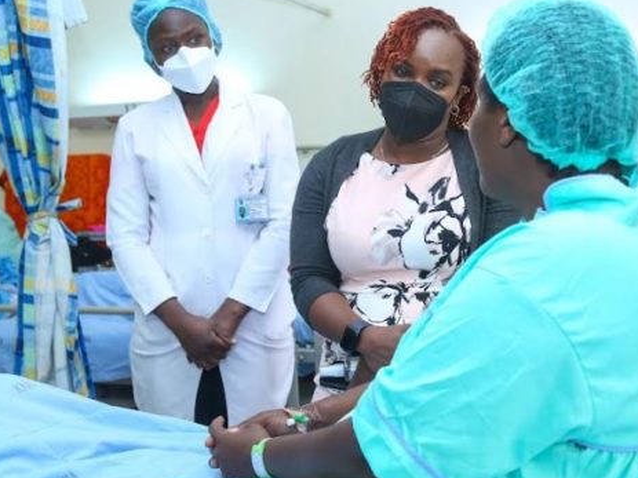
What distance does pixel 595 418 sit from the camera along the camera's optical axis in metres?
0.72

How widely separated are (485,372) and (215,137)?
1458 mm

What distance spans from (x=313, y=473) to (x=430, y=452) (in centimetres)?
30

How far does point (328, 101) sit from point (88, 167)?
178 cm

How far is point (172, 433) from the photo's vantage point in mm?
1444

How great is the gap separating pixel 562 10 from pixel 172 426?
1082 millimetres

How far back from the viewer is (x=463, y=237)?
142 centimetres

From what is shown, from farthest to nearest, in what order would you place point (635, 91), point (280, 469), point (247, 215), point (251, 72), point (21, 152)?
point (251, 72)
point (21, 152)
point (247, 215)
point (280, 469)
point (635, 91)

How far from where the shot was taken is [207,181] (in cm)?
200

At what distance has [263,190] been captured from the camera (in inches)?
80.1

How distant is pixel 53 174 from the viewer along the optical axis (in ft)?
8.28

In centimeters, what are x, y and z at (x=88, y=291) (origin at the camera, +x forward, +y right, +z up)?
(430, -133, -31)

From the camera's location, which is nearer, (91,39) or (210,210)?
(210,210)

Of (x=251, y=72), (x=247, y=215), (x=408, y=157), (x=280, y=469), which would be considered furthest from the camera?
(x=251, y=72)

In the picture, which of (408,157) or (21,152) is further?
(21,152)

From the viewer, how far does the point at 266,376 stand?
2.00 meters

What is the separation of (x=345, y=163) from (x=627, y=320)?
2.96 ft

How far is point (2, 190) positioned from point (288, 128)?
453 cm

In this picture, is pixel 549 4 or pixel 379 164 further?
pixel 379 164

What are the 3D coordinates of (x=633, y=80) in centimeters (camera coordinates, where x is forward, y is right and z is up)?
(83, 38, 19)

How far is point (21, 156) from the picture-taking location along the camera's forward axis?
8.08 feet

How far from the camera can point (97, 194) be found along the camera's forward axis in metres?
5.17

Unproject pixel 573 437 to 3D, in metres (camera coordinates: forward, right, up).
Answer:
(0.74, 0.28, -0.22)
